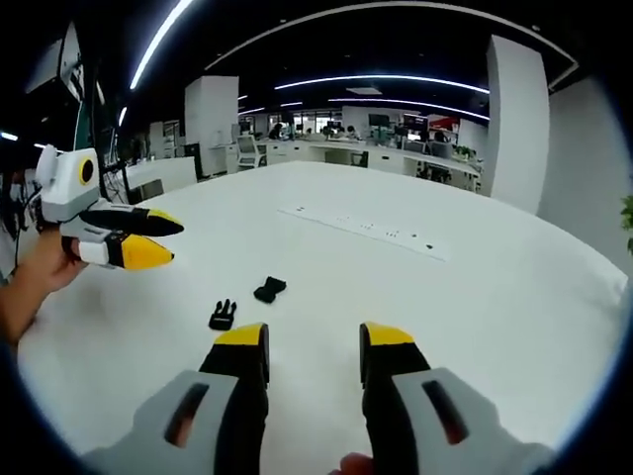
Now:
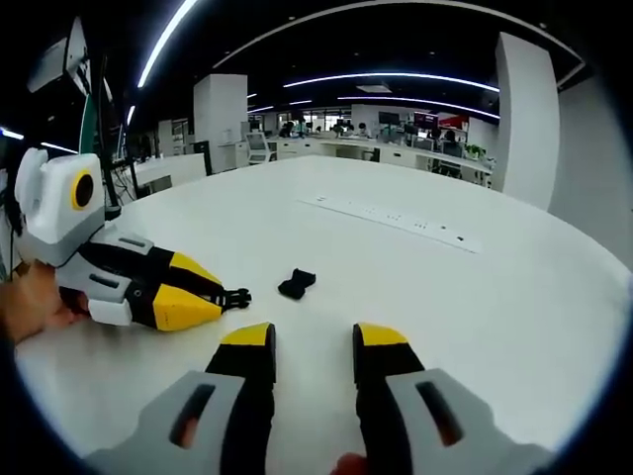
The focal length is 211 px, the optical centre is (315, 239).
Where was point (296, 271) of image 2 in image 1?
[269, 279]
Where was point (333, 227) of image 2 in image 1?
[308, 236]
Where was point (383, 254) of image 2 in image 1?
[351, 263]
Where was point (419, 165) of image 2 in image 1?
[407, 169]
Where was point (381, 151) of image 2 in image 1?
[369, 154]
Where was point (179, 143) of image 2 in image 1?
[170, 145]
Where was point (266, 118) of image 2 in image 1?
[257, 119]
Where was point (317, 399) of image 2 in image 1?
[280, 388]
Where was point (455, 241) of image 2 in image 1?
[424, 249]
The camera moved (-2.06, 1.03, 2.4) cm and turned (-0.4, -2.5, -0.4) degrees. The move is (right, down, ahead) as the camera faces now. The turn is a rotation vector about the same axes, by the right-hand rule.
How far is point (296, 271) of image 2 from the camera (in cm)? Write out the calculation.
Same point in image 1: (269, 279)
Lens distortion: small
Without the rotation = (269, 279) rotated by (0.4, 2.5, 0.4) degrees = (278, 277)
Disparity in x = 278 − 296 = -18 px
Pixels from centre = 278 − 315 = -37 px
Depth = (focal length × move right − pixels from centre × move ahead) ÷ disparity = (211 × (-2.06) − (-37) × 2.4) ÷ (-18) = (-434.66 − (-88.8)) ÷ (-18) = -345.86 ÷ (-18) = 19.2 cm
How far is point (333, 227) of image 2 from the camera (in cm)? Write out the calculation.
Same point in image 1: (308, 236)
Lens distortion: small
Without the rotation = (308, 236) rotated by (0.4, 2.5, 0.4) degrees = (317, 235)
Disparity in x = 317 − 333 = -16 px
Pixels from centre = 317 − 315 = 2 px
Depth = (focal length × move right − pixels from centre × move ahead) ÷ disparity = (211 × (-2.06) − 2 × 2.4) ÷ (-16) = (-434.66 − 4.8) ÷ (-16) = -439.46 ÷ (-16) = 27.5 cm
